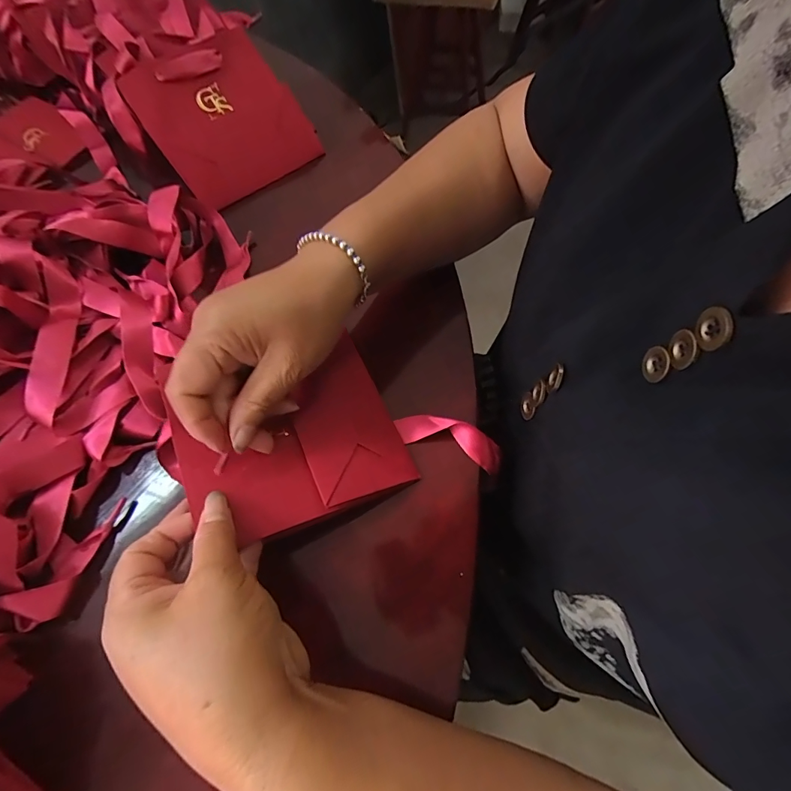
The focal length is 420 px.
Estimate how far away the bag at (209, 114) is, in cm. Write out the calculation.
Edge pixels: (176, 49), (268, 185)
Actual size ≈ 16.1 cm
Size in the image = √((268 − 176)² + (185 − 49)²) = 164 px
Depth = focal length × actual size / size in the image = 420 × 16.1 / 164 = 41.2 cm
